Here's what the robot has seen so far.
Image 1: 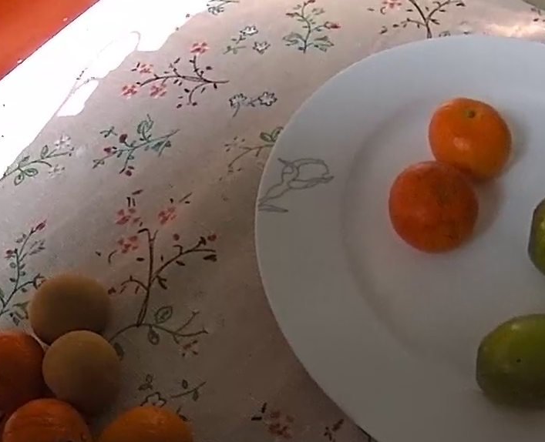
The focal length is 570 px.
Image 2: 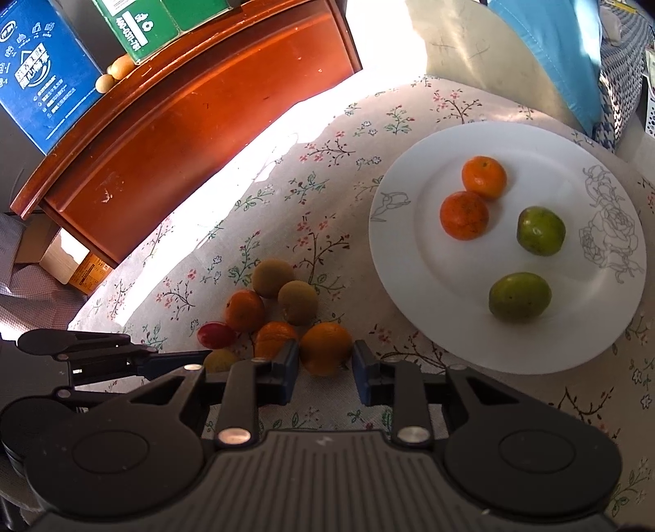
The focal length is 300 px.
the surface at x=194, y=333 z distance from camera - 22.9 centimetres.
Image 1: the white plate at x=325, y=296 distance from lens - 18.9 centimetres.
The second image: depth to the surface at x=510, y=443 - 4.7 centimetres.
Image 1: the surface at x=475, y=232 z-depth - 20.3 centimetres.
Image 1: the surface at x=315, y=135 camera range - 23.3 centimetres.
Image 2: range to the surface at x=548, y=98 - 18.6 centimetres.
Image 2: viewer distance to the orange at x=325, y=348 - 14.1 centimetres.
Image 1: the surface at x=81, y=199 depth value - 25.3 centimetres.
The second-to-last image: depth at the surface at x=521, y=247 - 19.6 centimetres.
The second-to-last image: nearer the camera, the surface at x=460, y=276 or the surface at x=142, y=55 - The surface at x=460, y=276.
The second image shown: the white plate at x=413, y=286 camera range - 17.2 centimetres.
